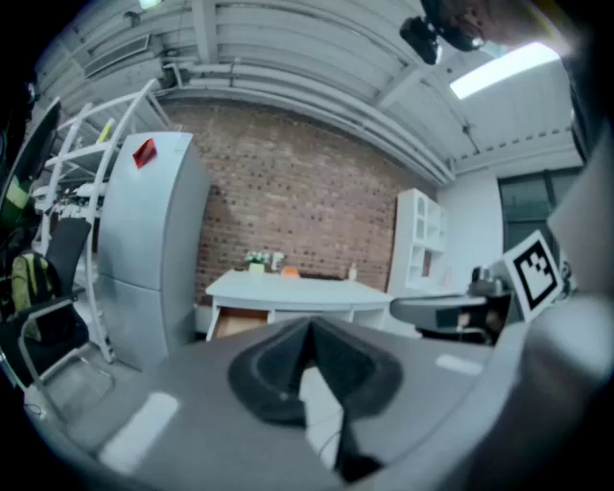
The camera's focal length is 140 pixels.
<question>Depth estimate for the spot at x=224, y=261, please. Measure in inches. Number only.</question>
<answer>44.6</answer>
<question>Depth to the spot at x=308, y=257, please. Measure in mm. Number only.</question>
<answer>1359</answer>
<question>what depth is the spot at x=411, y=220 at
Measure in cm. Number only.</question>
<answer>143.4</answer>
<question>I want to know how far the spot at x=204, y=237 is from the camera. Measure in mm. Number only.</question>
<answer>1073</answer>
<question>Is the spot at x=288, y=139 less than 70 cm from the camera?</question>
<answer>No.</answer>
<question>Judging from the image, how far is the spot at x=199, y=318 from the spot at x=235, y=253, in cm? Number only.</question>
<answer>69.1</answer>
